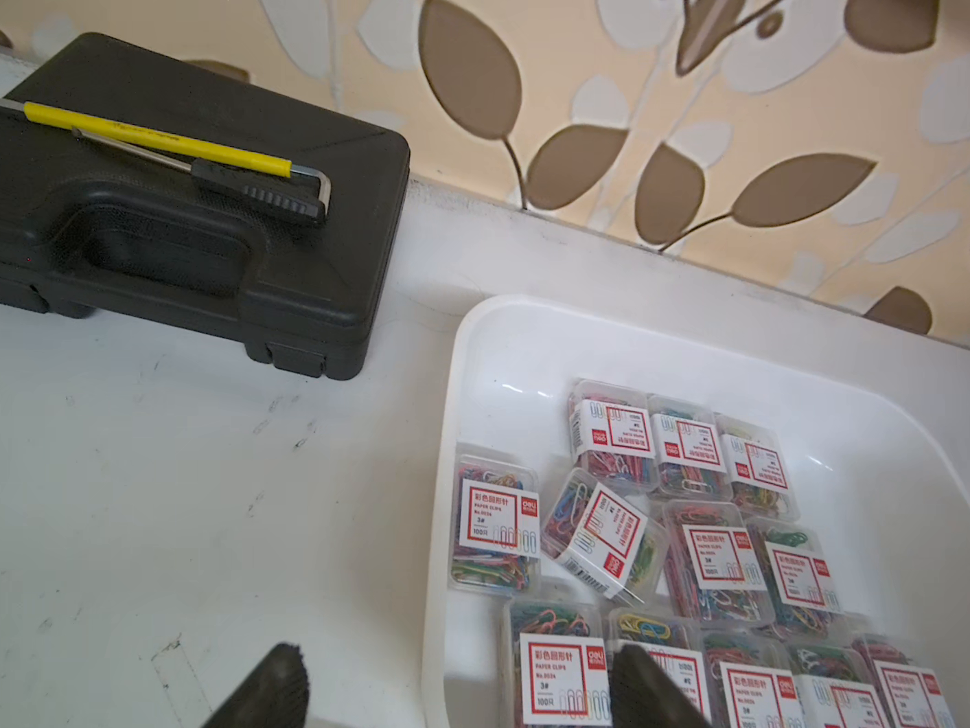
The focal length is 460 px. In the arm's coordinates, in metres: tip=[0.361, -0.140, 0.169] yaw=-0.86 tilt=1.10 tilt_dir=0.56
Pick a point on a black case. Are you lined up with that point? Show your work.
Black case: pixel (61, 226)
Where the gripper would land, going straight down: (363, 716)
Offset right in the image ~ -0.188 m
Offset up in the image ~ 0.196 m
Image right, in the arm's axes = (cos(yaw), sin(yaw)) = (cos(-0.86), sin(-0.86)) = (0.652, -0.758)
Image up, in the arm's axes = (-sin(yaw), cos(yaw)) = (0.758, 0.652)
Move = offset right * image right + offset up * image up = -0.188 * (0.652, -0.758) + 0.196 * (0.758, 0.652) = (0.026, 0.270) m
Target = tip + move = (0.361, -0.140) + (0.026, 0.270) = (0.387, 0.130) m
Length of the move = sqrt(0.026**2 + 0.270**2) = 0.271 m
Lined up (within 0.02 m)? 0.271 >= 0.02, so no
